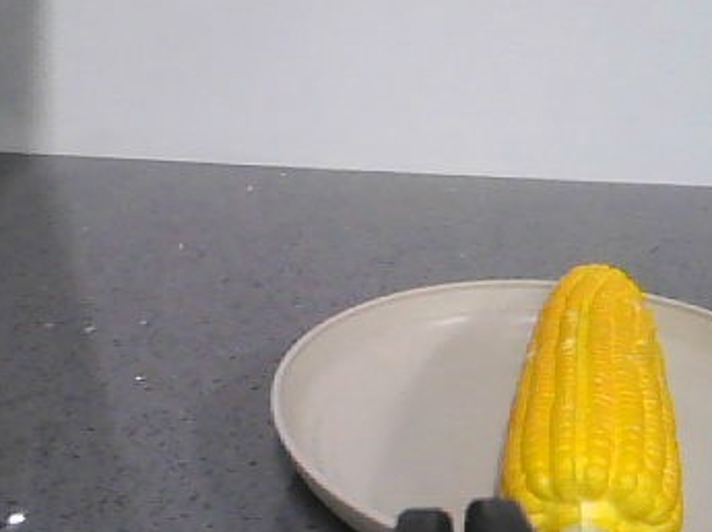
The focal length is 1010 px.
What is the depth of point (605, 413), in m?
0.285
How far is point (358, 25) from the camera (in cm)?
61.7
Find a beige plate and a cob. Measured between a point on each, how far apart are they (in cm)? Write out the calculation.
Beige plate: pixel (372, 399), depth ≈ 36.2 cm
Cob: pixel (597, 417), depth ≈ 28.2 cm
Difference across the image ≈ 6.9 cm
Depth difference = 36.2 − 28.2 = 8.0 cm
Straight-line distance = √(difference across the image² + depth difference²) = √(6.9² + 8.0²) = 10.6 cm
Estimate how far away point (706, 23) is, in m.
0.613
